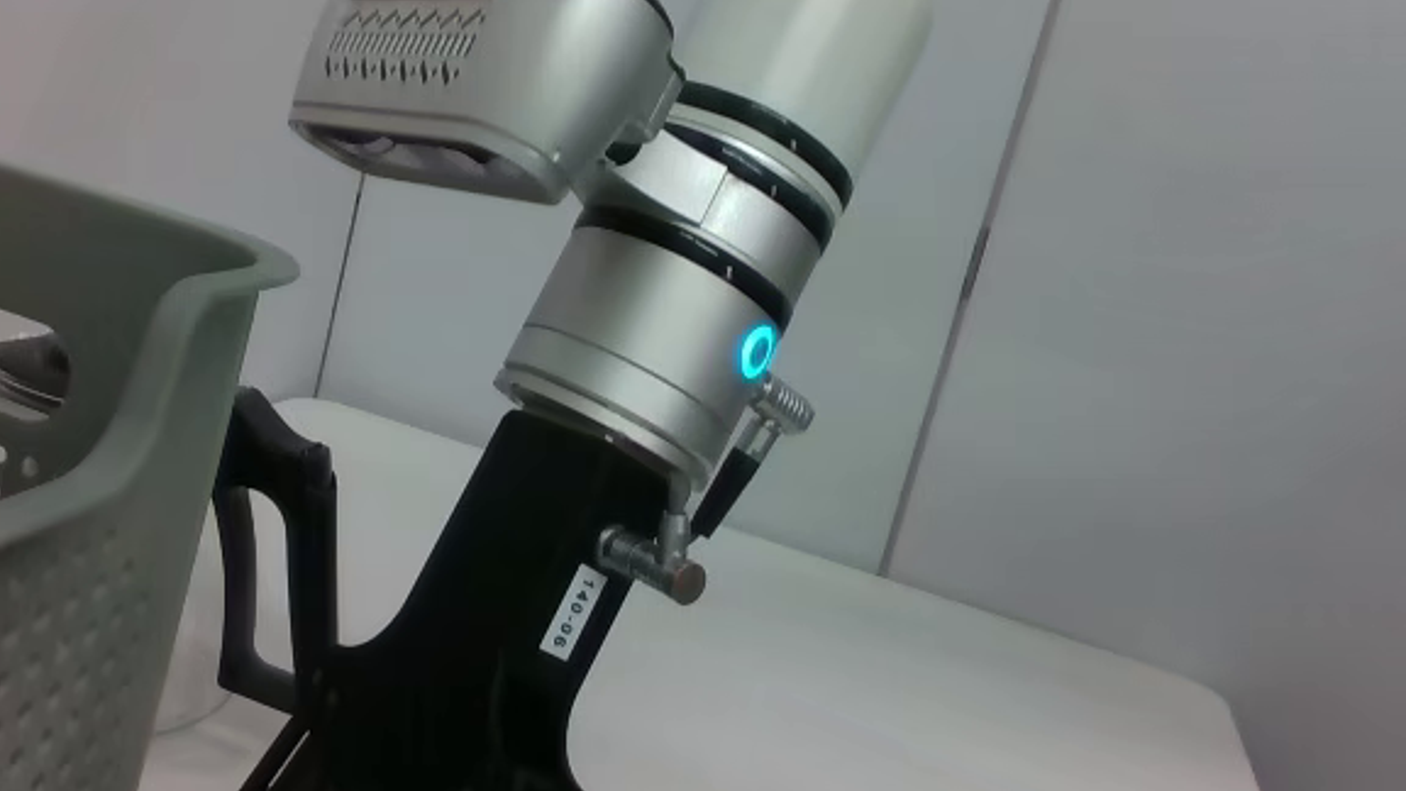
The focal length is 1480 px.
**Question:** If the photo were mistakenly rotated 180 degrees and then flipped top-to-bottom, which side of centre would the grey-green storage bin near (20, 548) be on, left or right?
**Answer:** right

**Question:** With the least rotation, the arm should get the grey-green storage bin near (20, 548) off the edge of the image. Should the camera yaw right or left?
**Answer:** right

